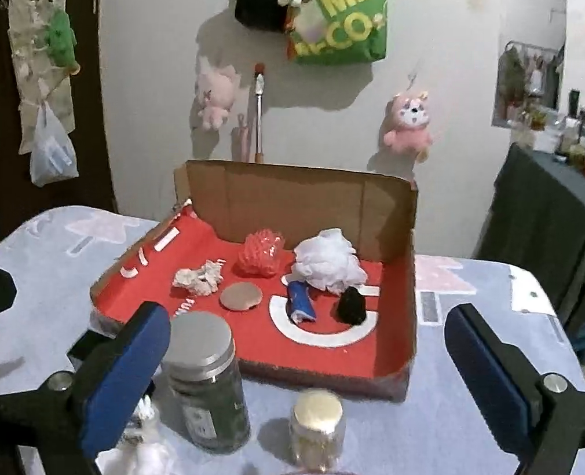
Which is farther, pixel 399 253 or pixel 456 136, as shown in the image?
pixel 456 136

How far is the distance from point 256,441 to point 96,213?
590mm

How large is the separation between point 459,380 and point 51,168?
1416 mm

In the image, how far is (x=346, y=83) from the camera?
48.36 inches

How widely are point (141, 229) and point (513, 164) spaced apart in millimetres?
1229

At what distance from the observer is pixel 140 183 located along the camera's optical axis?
167.4 centimetres

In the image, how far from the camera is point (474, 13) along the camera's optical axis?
973mm

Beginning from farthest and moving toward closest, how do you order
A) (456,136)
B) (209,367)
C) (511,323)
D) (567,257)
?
(456,136) → (567,257) → (511,323) → (209,367)

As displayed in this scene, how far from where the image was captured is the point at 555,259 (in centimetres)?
76.7

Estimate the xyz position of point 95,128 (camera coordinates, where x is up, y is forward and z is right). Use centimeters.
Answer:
(50.8, 149.1, -96.7)

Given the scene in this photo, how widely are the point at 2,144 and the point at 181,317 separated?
4.221 ft

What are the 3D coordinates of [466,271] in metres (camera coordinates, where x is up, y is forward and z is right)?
(-0.056, 0.505, 0.268)

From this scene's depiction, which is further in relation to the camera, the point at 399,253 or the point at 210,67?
the point at 210,67

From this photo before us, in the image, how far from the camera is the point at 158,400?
317 mm

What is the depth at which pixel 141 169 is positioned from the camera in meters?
1.632

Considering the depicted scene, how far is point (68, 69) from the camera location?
3.827 ft

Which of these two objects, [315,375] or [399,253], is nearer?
[315,375]

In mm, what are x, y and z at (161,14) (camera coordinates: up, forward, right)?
(938, 1238, -576)

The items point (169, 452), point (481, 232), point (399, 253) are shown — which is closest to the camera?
point (169, 452)

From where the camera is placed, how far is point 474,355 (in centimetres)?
8.8

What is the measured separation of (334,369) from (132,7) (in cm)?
164.7

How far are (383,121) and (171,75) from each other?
0.911m

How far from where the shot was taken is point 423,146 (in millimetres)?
1193
